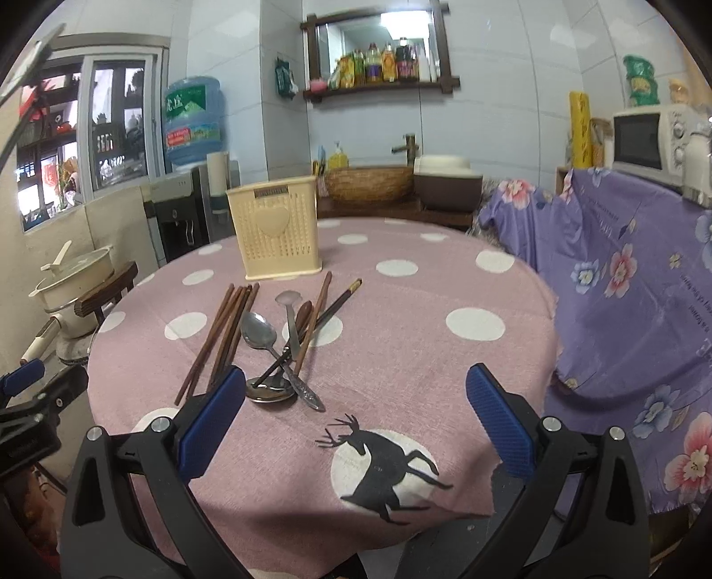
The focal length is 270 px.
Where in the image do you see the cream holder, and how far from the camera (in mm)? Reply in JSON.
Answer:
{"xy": [276, 231], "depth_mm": 411}

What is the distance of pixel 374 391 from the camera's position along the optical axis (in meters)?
0.22

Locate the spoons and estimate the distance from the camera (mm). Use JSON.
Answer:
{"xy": [258, 331], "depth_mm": 287}

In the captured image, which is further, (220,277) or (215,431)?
(220,277)

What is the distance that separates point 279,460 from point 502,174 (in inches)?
54.54

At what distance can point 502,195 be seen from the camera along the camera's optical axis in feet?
2.51

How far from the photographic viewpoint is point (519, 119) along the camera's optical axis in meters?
0.94

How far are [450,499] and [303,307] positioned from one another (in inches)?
10.35

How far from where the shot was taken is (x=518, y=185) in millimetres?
738

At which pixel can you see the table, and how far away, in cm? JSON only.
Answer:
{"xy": [445, 356], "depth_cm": 25.0}

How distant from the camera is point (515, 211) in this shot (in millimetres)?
727

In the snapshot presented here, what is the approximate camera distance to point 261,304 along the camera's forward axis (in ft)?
1.21

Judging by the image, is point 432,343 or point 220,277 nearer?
point 432,343

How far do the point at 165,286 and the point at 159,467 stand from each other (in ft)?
1.74

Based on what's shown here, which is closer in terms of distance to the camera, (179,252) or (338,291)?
(338,291)

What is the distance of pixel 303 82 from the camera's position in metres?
1.14

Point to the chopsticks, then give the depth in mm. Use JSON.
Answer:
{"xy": [223, 329], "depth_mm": 314}

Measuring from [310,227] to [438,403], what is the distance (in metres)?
0.32

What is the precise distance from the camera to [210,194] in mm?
905

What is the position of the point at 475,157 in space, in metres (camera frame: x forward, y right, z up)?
(1.112, 0.572, 0.623)

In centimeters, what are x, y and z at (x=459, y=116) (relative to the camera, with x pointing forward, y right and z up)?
(103.7, 49.2, 81.2)

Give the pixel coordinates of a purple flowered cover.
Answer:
[623,275]
